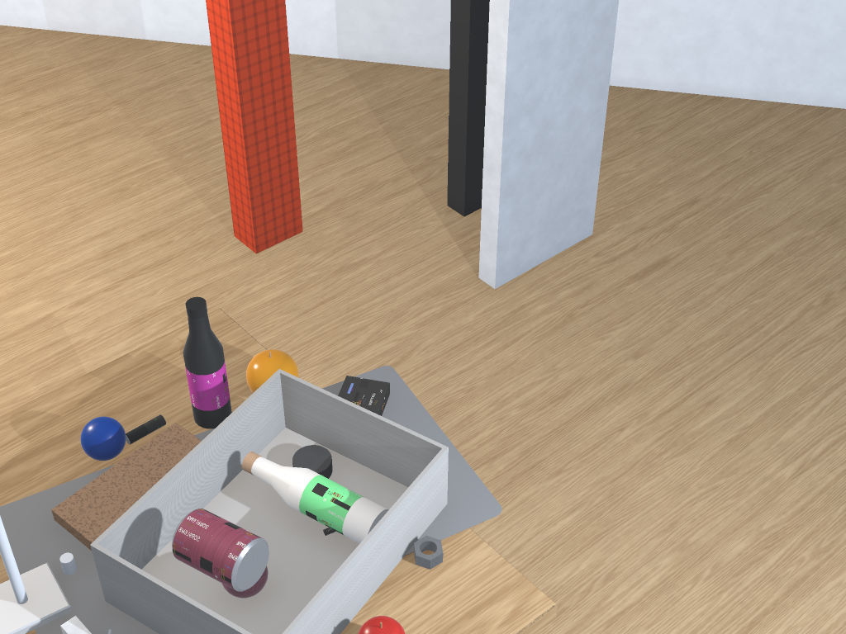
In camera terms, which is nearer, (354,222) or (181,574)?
(181,574)

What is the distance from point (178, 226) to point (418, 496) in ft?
6.083

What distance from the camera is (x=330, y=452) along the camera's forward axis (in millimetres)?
1853

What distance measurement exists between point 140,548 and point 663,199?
2.165m

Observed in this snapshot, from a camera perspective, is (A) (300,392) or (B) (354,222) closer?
(A) (300,392)

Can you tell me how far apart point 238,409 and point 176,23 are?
2.633 metres

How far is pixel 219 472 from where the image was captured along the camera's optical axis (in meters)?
1.805

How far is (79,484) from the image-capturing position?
1.842 metres

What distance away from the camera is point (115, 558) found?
5.203 feet

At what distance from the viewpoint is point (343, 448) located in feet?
6.143

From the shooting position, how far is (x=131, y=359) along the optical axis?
2053mm

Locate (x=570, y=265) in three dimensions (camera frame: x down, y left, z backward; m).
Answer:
(-0.135, -0.387, -3.237)

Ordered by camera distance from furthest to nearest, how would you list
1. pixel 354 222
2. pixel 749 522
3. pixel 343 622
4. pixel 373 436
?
pixel 354 222, pixel 749 522, pixel 373 436, pixel 343 622

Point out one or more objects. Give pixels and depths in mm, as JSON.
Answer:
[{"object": "can", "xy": [221, 549], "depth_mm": 1581}, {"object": "ball", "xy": [103, 438], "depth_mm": 1835}]

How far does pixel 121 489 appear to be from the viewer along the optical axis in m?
1.801

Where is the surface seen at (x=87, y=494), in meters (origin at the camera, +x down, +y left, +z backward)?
(0.259, 0.487, -1.793)

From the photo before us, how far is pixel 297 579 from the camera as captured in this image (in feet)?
5.593

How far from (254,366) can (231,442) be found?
0.172 m
